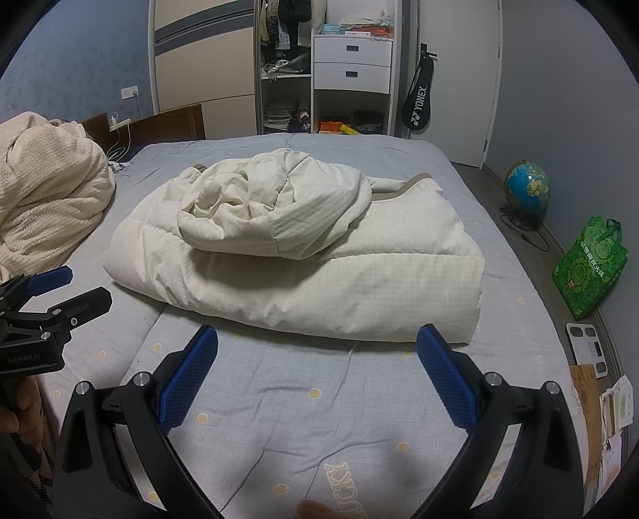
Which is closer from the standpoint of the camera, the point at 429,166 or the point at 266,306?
the point at 266,306

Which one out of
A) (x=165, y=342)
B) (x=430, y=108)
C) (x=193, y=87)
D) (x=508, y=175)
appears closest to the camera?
(x=165, y=342)

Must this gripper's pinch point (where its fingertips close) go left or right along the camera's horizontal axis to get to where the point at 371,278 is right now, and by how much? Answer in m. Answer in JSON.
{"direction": "right", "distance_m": 0.050}

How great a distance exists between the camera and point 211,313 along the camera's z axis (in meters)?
0.24

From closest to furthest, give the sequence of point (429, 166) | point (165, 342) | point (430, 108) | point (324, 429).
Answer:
point (324, 429) < point (165, 342) < point (429, 166) < point (430, 108)

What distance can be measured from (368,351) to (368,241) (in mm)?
113

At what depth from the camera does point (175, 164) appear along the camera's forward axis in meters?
0.74

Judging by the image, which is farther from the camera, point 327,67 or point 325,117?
point 325,117

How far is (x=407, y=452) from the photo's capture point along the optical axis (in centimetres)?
15.5

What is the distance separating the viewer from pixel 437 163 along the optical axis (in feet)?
2.22

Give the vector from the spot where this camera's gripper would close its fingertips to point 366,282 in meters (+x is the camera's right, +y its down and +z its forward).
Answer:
(0.045, -0.015, 0.094)

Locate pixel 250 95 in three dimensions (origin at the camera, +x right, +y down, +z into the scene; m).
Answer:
(-0.441, -1.078, 1.290)

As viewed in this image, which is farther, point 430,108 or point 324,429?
point 430,108

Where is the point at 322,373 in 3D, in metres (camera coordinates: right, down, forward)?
(0.005, 0.112, 0.220)

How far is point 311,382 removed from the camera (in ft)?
0.70

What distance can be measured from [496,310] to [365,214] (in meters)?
0.22

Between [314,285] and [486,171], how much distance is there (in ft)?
7.68

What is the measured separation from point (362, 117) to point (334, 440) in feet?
6.45

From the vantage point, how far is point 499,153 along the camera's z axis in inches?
60.61

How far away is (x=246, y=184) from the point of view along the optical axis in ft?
0.77

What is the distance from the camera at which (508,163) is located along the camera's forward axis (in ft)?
4.68

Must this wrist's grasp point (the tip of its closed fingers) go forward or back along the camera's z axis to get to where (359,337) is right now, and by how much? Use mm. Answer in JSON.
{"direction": "forward", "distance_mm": 90}

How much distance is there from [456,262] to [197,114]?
1348mm

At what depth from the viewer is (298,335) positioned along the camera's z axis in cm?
25.1

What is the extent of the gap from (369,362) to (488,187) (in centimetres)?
192.8

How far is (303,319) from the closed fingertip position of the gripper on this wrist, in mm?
100

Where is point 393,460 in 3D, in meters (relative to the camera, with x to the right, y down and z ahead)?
(0.066, 0.176, 0.151)
